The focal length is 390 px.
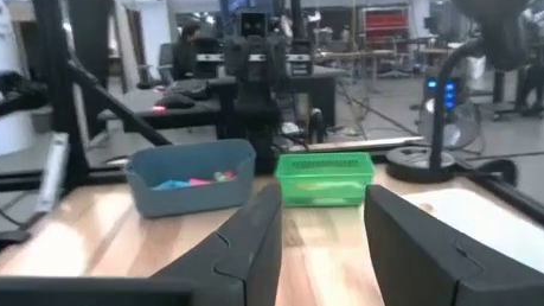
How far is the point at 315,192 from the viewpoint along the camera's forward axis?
1.940 feet

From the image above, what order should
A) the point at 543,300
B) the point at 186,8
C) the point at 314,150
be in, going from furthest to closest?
1. the point at 186,8
2. the point at 314,150
3. the point at 543,300

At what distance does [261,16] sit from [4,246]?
49.2 cm

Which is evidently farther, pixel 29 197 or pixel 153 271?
pixel 29 197

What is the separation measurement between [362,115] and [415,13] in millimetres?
1675

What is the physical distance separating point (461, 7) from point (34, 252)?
0.695 meters

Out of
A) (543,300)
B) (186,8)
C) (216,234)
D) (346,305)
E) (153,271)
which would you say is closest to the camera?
(543,300)

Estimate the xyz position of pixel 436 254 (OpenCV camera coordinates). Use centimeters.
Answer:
(2.9, 1.7, 6.6)

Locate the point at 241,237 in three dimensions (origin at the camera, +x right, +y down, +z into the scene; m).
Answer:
(-0.006, 0.016, 0.073)

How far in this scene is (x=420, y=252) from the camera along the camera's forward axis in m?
0.070

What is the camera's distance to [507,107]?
14.066 ft

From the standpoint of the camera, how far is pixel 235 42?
0.566m

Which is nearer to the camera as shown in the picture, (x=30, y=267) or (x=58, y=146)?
(x=30, y=267)

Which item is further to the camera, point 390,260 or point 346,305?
point 346,305

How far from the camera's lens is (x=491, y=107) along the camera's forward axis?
4304mm

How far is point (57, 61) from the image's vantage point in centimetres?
68.2

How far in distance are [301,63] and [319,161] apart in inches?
6.78

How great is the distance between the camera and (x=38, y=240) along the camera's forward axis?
0.553 m

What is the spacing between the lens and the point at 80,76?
0.695m

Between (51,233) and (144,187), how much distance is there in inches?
5.77

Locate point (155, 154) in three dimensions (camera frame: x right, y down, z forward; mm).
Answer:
(-205, 2, 691)

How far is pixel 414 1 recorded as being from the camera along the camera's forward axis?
4.722 meters

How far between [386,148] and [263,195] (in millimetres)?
760
